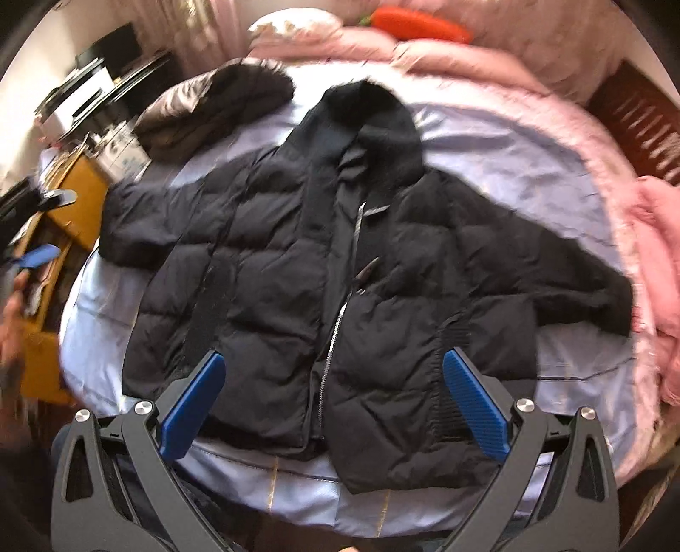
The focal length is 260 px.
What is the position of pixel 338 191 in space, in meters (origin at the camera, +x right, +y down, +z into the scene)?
(0.003, -0.160, 0.469)

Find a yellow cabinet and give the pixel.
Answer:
(72, 187)

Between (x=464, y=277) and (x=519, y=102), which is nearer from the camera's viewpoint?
(x=464, y=277)

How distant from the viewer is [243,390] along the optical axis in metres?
0.306

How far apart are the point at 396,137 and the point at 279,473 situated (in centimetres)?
61.2

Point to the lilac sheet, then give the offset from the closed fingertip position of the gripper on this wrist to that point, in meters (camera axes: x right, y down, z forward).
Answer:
(502, 161), offset (0.425, -0.335, 0.396)

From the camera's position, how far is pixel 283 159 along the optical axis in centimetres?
47.6

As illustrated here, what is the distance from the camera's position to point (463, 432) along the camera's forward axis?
257 millimetres

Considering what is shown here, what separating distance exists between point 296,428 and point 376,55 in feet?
4.240

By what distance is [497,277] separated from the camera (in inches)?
13.72

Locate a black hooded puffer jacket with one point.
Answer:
(322,271)

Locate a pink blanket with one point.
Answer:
[658,254]

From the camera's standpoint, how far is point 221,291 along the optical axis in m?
0.372

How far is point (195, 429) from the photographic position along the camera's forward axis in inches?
3.16

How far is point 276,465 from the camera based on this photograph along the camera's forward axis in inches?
11.52

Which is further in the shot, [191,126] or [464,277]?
[191,126]

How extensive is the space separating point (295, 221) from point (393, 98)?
1.410 feet

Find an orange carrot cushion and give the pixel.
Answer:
(417, 23)

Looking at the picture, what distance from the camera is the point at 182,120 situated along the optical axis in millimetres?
528

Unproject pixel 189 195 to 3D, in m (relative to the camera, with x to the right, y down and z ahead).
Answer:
(-0.303, -0.170, 0.461)

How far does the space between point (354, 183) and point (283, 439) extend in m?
0.438

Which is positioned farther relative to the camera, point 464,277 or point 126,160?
point 126,160
